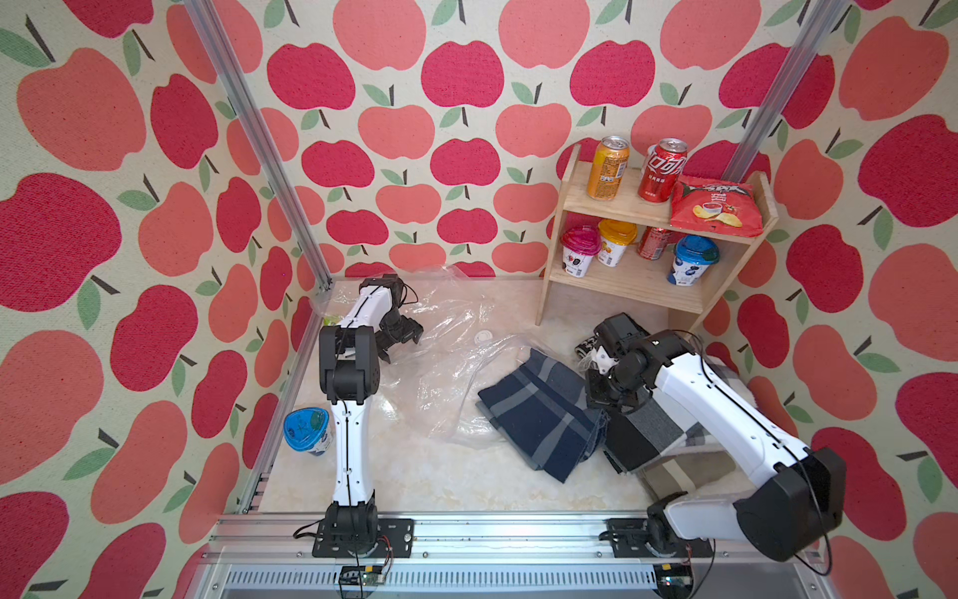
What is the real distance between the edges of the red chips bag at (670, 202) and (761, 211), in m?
0.16
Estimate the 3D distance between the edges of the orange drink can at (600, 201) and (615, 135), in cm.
12.4
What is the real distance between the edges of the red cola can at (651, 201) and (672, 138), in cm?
12.2
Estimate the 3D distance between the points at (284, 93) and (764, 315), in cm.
123.0
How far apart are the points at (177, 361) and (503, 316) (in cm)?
78.0
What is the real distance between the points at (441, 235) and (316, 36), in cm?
55.6
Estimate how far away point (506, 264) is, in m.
1.23
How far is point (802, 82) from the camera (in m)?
0.78
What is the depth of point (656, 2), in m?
0.73
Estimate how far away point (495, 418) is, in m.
0.89
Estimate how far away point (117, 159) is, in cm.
54.5
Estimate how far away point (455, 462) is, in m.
0.86
